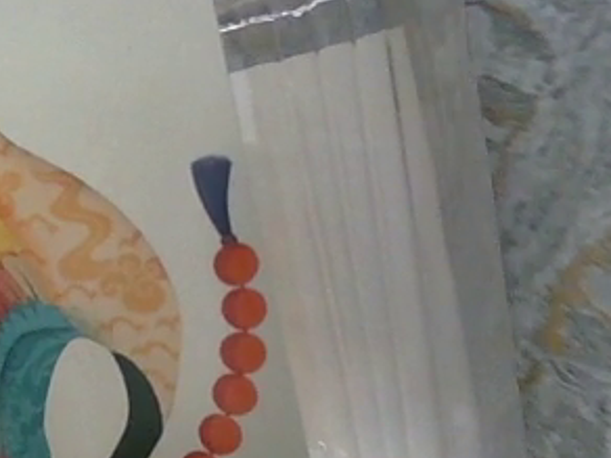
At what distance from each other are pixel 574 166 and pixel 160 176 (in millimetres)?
81

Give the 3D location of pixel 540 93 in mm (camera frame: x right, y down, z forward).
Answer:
(37, -21, 131)

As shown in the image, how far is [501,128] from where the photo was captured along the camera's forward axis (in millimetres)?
132

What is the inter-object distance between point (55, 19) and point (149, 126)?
0.012 metres

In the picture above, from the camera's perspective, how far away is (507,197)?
132 mm

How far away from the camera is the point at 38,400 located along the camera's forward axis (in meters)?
0.074

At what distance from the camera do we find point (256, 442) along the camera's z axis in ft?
0.232

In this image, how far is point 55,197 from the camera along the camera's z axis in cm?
7.1

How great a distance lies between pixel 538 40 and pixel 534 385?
5.4 centimetres

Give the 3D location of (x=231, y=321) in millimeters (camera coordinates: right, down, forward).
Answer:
(-6, 8, 71)

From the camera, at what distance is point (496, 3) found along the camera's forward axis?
13.3 cm

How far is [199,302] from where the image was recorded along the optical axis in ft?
0.231

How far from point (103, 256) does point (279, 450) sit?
0.023 m

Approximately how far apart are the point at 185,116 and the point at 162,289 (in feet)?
0.049

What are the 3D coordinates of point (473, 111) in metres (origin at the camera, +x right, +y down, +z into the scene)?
(0.026, -0.018, 0.129)

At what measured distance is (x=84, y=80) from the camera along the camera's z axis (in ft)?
0.232

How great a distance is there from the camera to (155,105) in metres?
0.070

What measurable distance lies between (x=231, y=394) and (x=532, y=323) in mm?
74
